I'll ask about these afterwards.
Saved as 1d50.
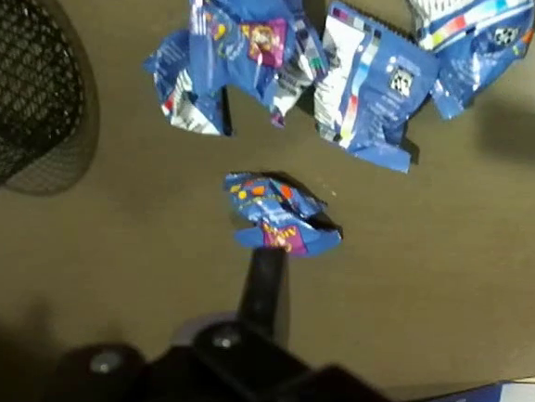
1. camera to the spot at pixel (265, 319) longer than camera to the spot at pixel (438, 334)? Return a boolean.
False
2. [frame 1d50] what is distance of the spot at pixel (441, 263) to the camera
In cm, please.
39.1 centimeters.
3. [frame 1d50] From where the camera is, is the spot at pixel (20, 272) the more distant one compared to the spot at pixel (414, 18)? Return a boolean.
True
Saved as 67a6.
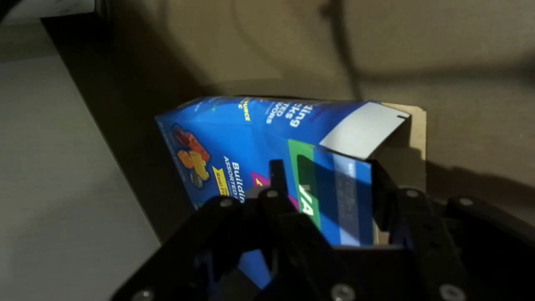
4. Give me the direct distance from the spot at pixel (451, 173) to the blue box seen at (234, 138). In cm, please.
15.3 centimeters.
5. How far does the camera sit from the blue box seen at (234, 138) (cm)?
24.9 centimeters.
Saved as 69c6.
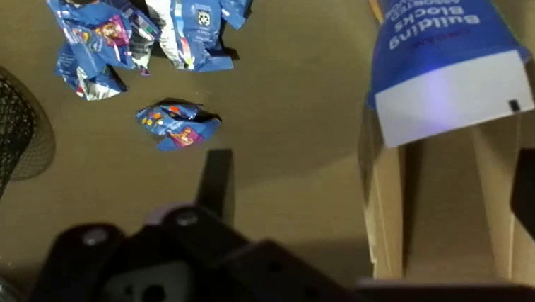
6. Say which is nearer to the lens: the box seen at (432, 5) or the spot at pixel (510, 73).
The spot at pixel (510, 73).
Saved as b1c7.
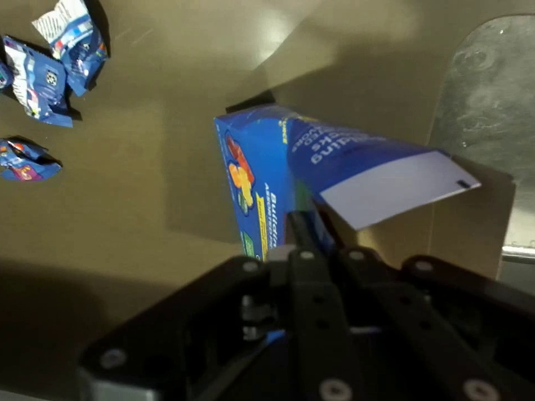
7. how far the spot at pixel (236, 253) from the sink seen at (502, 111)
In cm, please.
39.4 centimeters.
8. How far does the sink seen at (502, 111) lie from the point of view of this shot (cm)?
56.1 centimeters.
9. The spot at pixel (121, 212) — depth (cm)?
48.3 centimeters.
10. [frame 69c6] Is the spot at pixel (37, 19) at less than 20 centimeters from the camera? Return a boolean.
False
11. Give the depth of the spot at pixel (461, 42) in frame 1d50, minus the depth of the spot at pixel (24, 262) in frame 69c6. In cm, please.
-43.6 centimeters.
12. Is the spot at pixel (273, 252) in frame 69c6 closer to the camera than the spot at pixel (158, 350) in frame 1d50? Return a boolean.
True
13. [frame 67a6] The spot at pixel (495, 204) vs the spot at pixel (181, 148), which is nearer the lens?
The spot at pixel (495, 204).
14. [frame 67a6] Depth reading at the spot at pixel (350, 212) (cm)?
16.4 centimeters.
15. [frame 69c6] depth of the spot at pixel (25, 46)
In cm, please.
49.2 centimeters.
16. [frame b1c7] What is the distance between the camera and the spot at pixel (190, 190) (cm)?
44.7 centimeters.
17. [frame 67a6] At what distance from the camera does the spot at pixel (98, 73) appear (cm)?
62.0 centimeters.
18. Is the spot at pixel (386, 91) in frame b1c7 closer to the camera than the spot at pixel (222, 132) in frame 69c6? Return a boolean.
True
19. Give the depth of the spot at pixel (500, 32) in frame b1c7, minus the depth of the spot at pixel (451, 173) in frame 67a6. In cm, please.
32.7 centimeters.
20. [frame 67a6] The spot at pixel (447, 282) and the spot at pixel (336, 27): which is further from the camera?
The spot at pixel (336, 27).
